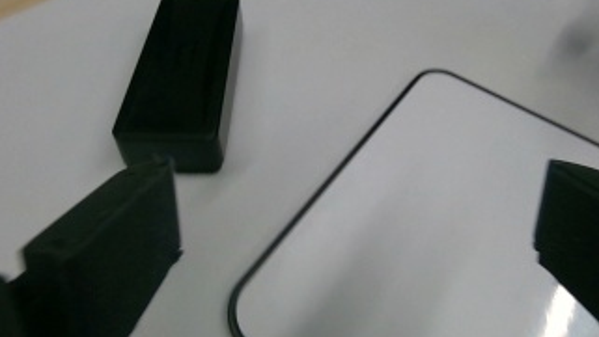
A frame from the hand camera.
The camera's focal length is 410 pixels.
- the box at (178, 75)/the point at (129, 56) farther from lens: point at (129, 56)
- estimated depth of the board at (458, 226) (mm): 198
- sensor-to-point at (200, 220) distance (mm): 201
